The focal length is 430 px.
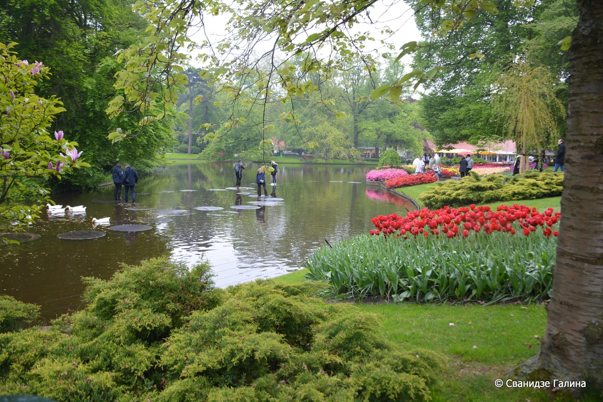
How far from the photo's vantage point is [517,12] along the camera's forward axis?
1037 inches

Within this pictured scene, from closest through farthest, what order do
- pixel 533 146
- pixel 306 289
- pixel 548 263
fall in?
pixel 306 289 < pixel 548 263 < pixel 533 146

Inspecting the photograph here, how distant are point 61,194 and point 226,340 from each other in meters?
20.1

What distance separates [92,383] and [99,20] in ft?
70.5

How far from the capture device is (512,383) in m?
3.01

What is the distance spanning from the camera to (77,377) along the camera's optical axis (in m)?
2.45

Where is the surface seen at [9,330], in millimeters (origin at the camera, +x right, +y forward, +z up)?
(-2291, 3379, -1015)

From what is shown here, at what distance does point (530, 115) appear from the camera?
20.4 metres

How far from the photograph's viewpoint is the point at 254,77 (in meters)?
5.59

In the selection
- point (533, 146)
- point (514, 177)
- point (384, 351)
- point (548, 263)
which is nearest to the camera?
point (384, 351)

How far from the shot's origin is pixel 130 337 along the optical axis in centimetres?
287

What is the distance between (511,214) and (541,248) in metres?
1.06

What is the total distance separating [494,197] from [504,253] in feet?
35.1

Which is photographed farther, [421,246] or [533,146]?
[533,146]

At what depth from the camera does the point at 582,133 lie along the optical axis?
2855 millimetres

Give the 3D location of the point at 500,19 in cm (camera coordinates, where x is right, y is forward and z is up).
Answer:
(1265, 2742, 1160)

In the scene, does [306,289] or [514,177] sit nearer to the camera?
[306,289]

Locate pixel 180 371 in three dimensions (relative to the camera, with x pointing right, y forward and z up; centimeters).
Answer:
(-73, 262, -104)

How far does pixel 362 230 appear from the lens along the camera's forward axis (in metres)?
12.5

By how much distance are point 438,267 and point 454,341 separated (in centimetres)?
179

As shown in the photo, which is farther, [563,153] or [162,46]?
[563,153]

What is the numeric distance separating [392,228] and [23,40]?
17373 millimetres

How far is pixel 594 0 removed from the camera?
2846mm
